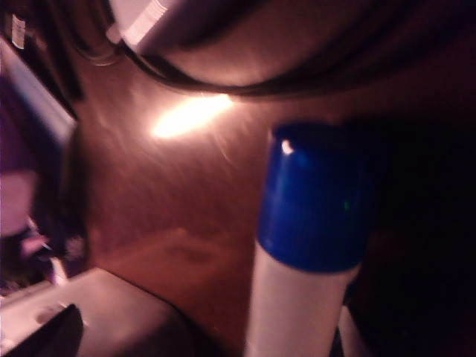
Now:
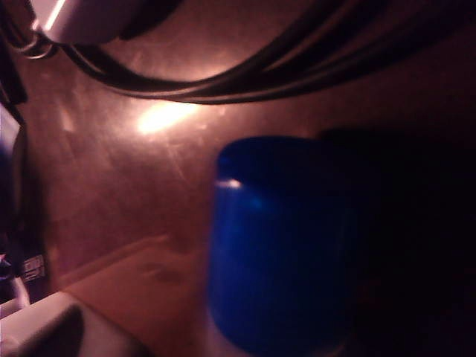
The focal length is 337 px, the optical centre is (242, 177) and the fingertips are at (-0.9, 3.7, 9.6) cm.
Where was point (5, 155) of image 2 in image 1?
[56, 144]
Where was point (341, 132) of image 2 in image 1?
[360, 120]
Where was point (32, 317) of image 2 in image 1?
[77, 287]
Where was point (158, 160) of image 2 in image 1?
[207, 148]
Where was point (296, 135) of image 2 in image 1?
[325, 124]
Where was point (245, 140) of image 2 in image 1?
[288, 126]
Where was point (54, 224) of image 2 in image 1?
[99, 208]
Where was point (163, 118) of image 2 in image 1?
[215, 113]
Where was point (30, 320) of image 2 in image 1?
[76, 289]
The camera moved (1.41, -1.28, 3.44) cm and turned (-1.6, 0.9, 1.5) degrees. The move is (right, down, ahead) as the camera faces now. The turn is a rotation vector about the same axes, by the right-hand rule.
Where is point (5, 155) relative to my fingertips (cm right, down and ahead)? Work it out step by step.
In image 1: (56, 144)
Lens distortion: small
Corrected for the turn = (56, 144) rotated by (1.6, -0.9, -1.5) degrees = (48, 139)
Disparity in x = 48 - 5 = 43 px
Pixels from centre = 48 - 242 = -194 px
Depth = (focal length × move right - pixels from centre × move ahead) / disparity = (337 × 1.41 - (-194) × 3.44) / 43 = (475.17 - (-667.36)) / 43 = 1142.53 / 43 = 26.6 cm
Right of the camera = (x - centre x) × depth / focal length = (5 - 242) × 26.6 / 337 = -18.7 cm
Down from the camera = (y - centre y) × depth / focal length = (155 - 177) × 26.6 / 337 = -1.7 cm
Offset = (right, down, depth) - fingertips = (-18.7, -1.7, 26.6) - (-0.9, 3.7, 9.6) = (-17.8, -5.4, 17.0) cm
If I closed now, would that point be between the fingertips? no
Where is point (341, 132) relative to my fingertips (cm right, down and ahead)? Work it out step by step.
In image 1: (360, 120)
Lens distortion: small
Corrected for the turn = (360, 120) rotated by (1.6, -0.9, -1.5) degrees = (353, 108)
Disparity in y = 108 - 132 = -24 px
Pixels from centre = 108 - 177 = -69 px
Depth = (focal length × move down - pixels from centre × move ahead) / disparity = (337 × (-1.28) - (-69) × 3.44) / (-24) = (-431.36 - (-237.36)) / (-24) = -194 / (-24) = 8.1 cm
Right of the camera = (x - centre x) × depth / focal length = (341 - 242) × 8.1 / 337 = 2.4 cm
Down from the camera = (y - centre y) × depth / focal length = (132 - 177) × 8.1 / 337 = -1.1 cm
Offset = (right, down, depth) - fingertips = (2.4, -1.1, 8.1) - (-0.9, 3.7, 9.6) = (3.3, -4.8, -1.5) cm
If I closed now, would that point be between the fingertips? no
